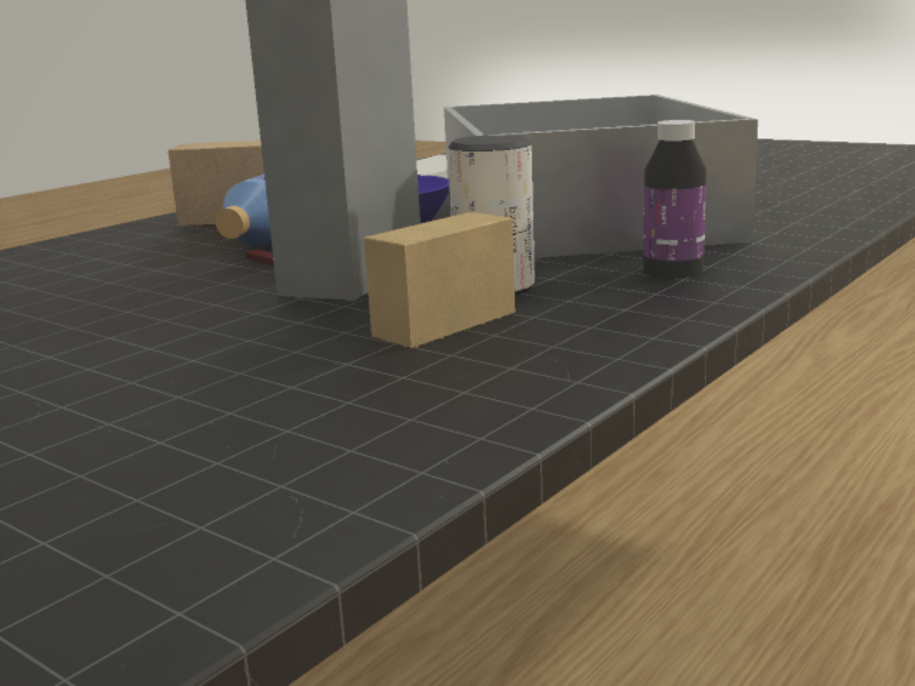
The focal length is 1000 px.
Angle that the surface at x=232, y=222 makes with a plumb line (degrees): 1
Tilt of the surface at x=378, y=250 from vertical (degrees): 0
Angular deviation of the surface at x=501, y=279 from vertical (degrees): 0
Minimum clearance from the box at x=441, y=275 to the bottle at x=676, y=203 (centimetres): 14.9
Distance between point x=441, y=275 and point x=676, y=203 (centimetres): 23.1
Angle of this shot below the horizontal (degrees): 18
